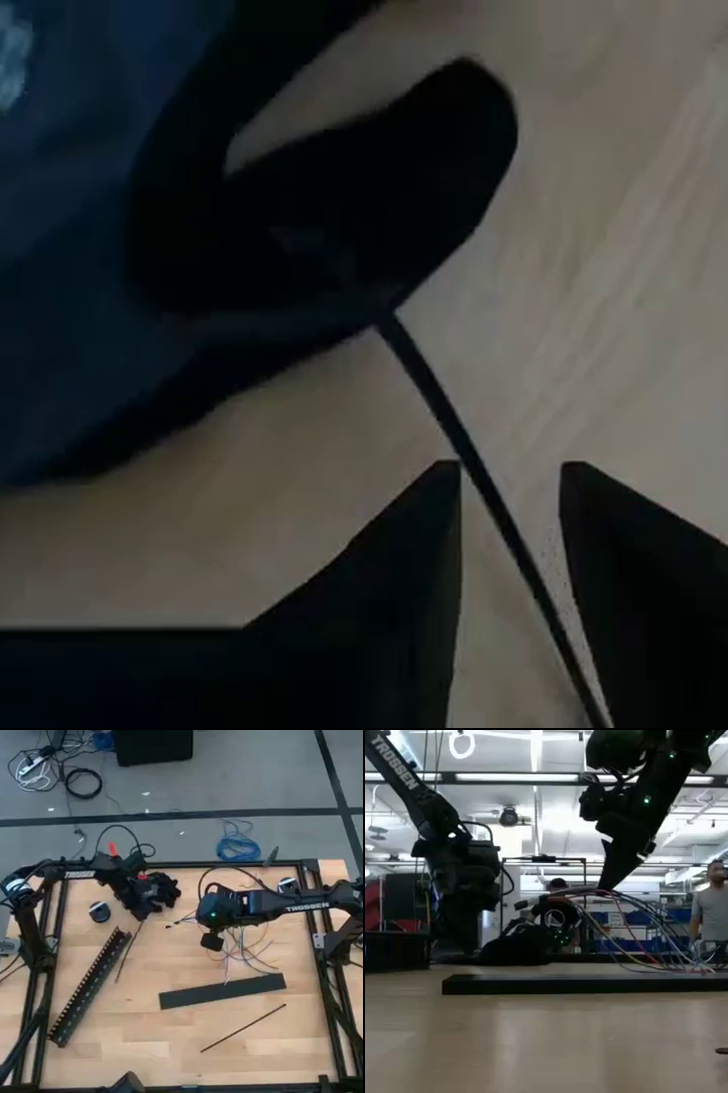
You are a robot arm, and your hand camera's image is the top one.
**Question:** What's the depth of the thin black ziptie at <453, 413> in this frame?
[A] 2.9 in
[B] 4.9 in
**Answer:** B

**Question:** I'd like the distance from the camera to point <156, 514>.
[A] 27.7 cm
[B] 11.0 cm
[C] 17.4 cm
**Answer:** B

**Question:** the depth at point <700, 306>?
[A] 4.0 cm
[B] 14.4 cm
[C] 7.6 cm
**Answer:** B

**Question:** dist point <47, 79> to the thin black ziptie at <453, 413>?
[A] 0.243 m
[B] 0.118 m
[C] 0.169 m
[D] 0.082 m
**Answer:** D

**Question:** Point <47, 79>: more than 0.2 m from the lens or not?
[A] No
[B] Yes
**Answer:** A

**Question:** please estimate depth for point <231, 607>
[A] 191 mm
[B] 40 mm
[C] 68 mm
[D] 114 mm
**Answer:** D

